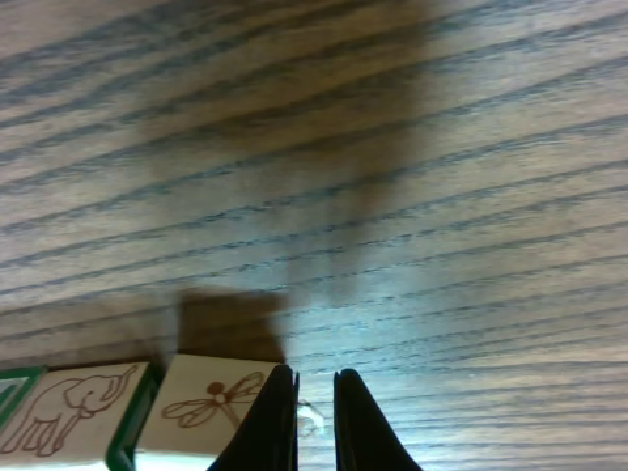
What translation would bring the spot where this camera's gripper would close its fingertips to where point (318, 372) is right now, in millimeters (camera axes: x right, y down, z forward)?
(-2, 4, 26)

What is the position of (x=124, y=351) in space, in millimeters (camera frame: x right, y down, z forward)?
(-52, 32, 118)

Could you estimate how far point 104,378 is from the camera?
0.115 meters

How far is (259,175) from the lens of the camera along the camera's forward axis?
9.2 centimetres

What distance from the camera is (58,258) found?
0.104 m

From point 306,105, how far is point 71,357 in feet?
0.317

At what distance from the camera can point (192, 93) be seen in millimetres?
84

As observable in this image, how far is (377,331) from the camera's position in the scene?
0.112m

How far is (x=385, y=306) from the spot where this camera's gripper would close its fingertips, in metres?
0.026

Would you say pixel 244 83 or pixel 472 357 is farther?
pixel 472 357

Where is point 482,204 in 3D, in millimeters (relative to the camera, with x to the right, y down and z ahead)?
(37, -7, 93)

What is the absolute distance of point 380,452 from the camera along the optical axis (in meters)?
0.061

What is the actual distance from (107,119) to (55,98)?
0.010 meters

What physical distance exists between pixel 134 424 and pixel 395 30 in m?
0.106

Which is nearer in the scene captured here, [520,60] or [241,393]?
[520,60]

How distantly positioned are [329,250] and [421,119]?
3.6cm

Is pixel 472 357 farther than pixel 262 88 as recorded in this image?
Yes

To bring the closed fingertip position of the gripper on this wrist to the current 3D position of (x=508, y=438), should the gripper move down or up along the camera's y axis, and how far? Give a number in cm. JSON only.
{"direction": "down", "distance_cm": 3.1}

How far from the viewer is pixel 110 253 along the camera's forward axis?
0.337ft

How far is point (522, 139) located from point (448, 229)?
2.5 cm

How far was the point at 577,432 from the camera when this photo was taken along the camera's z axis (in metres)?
0.131

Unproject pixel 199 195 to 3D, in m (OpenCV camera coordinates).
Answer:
(-0.025, -0.009, 0.094)

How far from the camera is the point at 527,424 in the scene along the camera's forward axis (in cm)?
12.9

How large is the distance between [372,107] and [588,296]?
74 millimetres

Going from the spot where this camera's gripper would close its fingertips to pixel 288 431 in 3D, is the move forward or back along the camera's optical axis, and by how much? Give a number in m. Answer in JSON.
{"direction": "back", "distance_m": 0.026}
